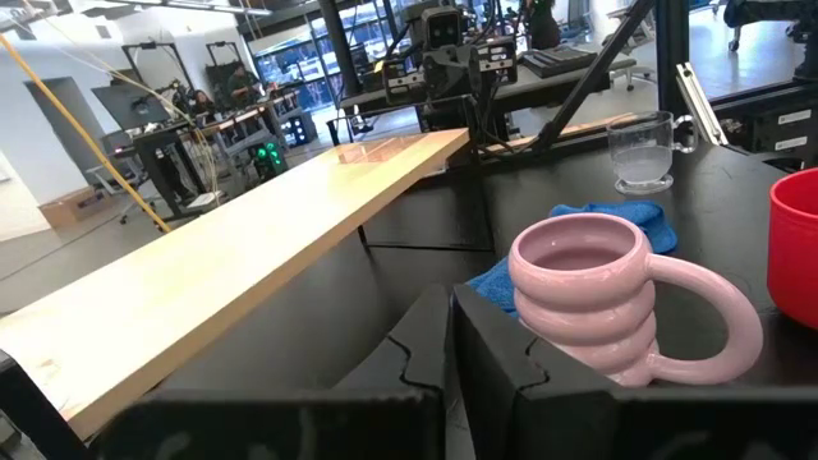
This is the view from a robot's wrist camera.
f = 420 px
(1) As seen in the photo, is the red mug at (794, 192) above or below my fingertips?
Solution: In the photo, the red mug at (794, 192) is above the fingertips.
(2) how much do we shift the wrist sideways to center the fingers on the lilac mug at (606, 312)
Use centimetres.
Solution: 10.0 centimetres to the right, roughly.
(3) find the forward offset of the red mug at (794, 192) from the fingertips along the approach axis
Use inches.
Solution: 7.2 inches along the approach axis.
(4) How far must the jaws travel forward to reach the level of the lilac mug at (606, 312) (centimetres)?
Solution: 10.9 centimetres in the pointing direction.
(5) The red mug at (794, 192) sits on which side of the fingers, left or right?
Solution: Confirmed: right.
